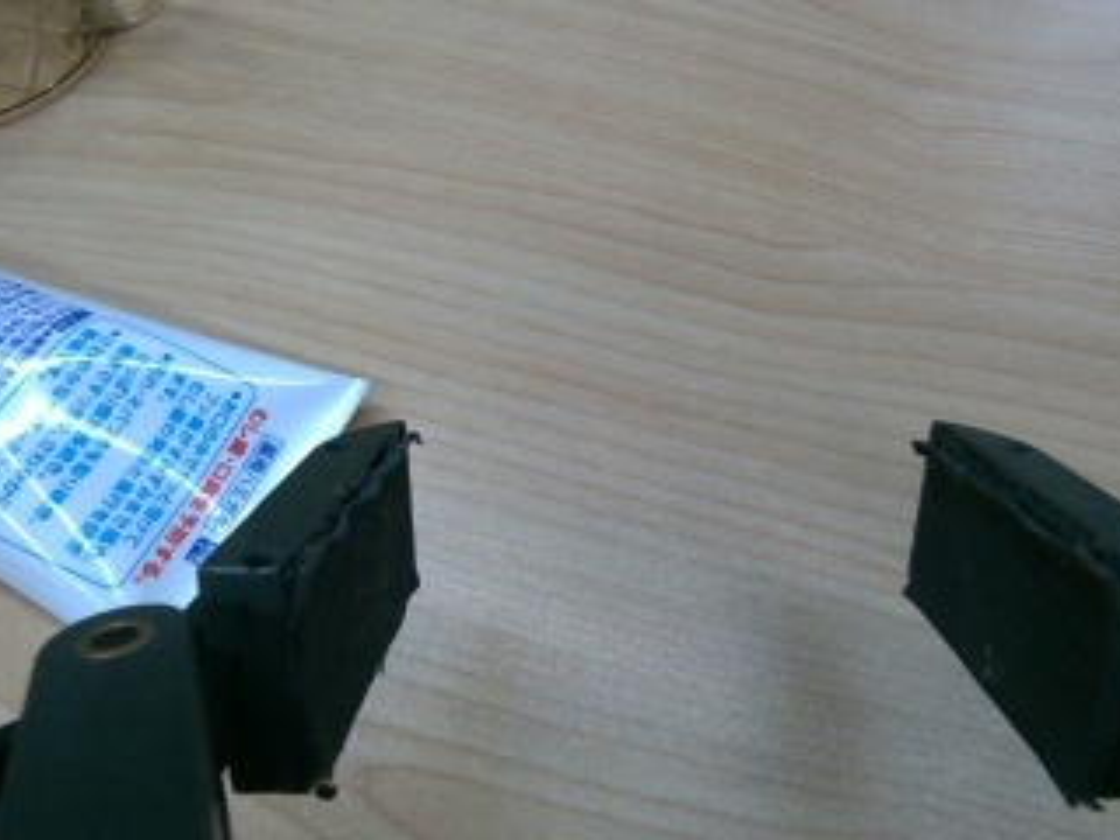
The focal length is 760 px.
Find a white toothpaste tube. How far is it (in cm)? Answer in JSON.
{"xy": [82, 435], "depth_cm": 12.7}
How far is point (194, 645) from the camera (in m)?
0.06
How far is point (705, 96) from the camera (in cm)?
19.5
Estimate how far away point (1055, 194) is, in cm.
17.6
